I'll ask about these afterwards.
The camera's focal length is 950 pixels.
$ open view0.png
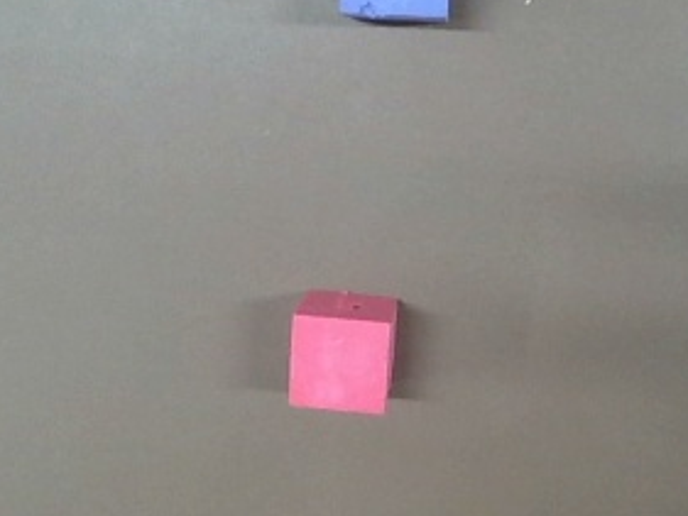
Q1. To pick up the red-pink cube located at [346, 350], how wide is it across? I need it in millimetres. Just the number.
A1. 64

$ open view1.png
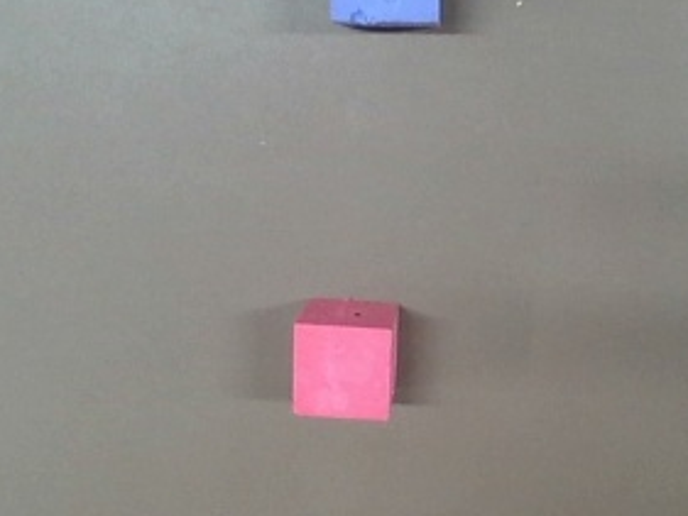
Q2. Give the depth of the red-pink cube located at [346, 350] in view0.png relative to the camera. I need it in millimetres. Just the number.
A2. 576

